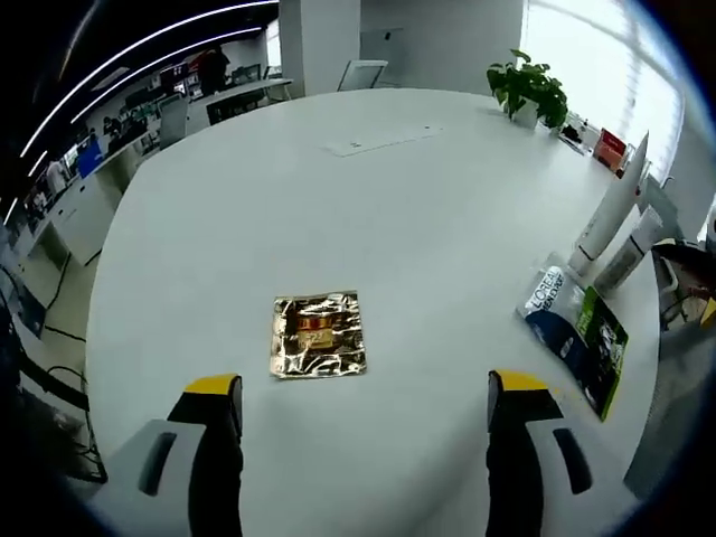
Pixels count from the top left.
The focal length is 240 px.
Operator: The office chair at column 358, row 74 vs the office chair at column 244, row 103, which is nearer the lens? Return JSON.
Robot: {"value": "office chair at column 358, row 74"}
